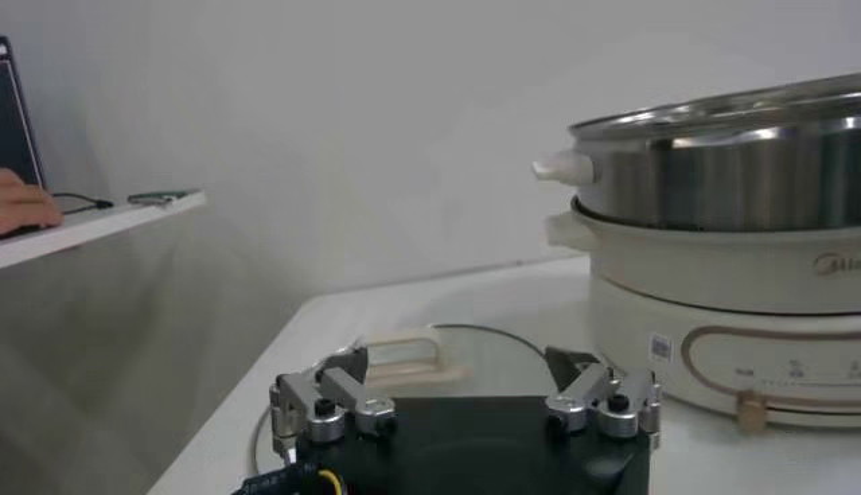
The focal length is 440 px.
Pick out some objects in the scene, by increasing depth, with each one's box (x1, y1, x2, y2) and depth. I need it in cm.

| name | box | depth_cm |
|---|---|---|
| stainless steel steamer pot | [537, 74, 861, 231] | 25.0 |
| white electric cooker | [534, 75, 861, 429] | 27.7 |
| smartphone | [128, 188, 199, 206] | 54.8 |

